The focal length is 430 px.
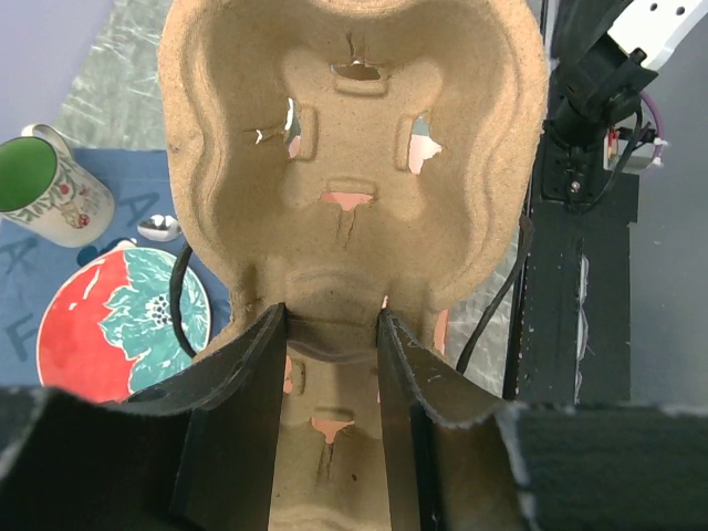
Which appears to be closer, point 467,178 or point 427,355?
point 427,355

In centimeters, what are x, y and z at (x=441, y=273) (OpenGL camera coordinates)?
(2.9, -0.2, -14.1)

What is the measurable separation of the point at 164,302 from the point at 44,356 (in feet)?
0.496

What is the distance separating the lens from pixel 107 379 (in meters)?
0.508

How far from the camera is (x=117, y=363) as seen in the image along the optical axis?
51.5cm

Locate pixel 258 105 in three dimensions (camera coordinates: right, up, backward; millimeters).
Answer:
(-30, 53, -139)

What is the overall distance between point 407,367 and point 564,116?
0.527 m

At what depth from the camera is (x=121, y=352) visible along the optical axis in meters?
0.520

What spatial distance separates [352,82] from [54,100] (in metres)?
0.728

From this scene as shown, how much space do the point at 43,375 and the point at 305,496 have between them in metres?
0.486

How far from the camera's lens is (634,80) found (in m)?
0.420

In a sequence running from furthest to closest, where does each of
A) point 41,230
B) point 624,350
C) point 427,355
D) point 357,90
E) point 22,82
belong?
point 22,82
point 41,230
point 624,350
point 357,90
point 427,355

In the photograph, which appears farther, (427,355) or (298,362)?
(298,362)

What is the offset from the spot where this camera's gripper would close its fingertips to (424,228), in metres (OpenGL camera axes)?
(0.031, 0.032, -0.003)

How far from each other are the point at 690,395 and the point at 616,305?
113mm

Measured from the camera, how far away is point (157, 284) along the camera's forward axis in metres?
0.541

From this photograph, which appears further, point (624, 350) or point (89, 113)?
point (89, 113)

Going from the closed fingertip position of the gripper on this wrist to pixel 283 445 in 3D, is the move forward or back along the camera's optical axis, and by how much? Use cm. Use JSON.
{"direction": "forward", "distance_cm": 1.9}

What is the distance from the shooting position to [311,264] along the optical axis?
14.7 cm

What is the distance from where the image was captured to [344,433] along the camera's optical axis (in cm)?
17.7

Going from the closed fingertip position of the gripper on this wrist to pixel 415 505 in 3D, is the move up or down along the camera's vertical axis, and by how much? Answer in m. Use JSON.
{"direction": "down", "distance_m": 0.019}

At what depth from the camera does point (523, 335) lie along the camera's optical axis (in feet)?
1.601

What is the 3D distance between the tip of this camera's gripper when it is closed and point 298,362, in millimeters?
30

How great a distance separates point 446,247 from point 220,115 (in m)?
0.081

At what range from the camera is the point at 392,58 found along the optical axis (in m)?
0.134

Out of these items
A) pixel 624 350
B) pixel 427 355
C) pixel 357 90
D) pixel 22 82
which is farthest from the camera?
pixel 22 82

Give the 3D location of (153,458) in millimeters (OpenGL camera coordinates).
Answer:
(-24, -23, -51)
